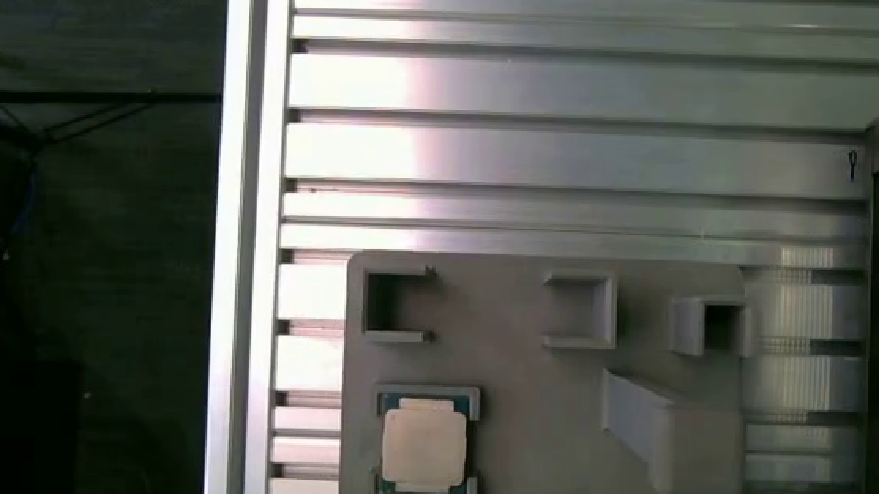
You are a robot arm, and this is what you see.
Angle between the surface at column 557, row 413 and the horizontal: 0°
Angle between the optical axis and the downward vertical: 7°
